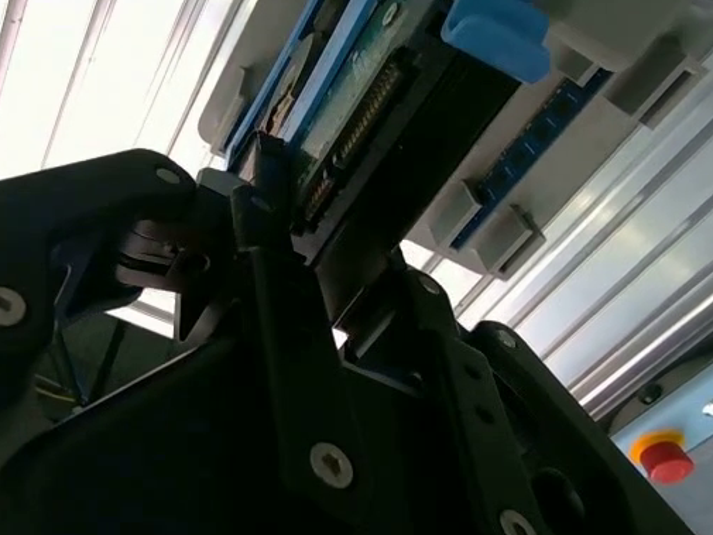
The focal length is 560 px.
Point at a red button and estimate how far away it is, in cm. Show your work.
Pixel: (668, 465)
Opposite edges: (656, 444), (678, 481)
Apparent size = √((678 - 656)² + (481 - 444)²) = 43 px
Physical size ≈ 2.8 cm
Depth = focal length × physical size / apparent size = 560 × 2.8 / 43 = 36.5 cm
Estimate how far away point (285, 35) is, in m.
0.280
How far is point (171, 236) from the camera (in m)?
0.107
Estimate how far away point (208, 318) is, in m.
0.102
